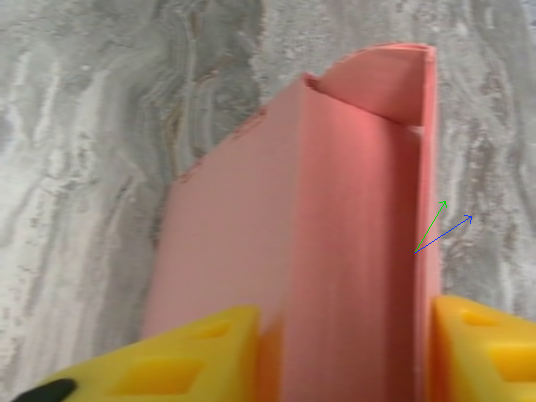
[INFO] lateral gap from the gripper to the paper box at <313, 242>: left: 0.6 cm
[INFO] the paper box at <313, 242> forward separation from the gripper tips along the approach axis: 0.8 cm
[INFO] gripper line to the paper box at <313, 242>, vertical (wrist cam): up: 1.4 cm
